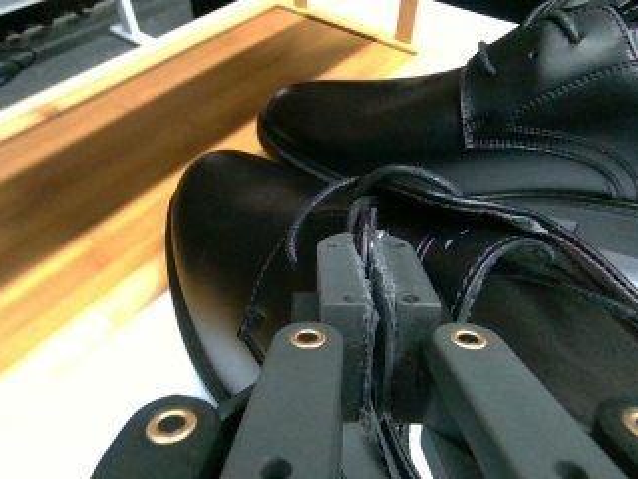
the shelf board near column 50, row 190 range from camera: 31.0 cm.
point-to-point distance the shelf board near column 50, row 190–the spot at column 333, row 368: 32.0 cm.
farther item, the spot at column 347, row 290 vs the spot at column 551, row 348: The spot at column 551, row 348.
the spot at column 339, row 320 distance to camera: 7.7 cm.
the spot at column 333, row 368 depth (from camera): 6.2 cm.
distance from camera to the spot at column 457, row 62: 42.6 cm.
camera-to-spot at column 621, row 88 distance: 16.7 cm.
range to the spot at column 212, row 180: 22.0 cm.
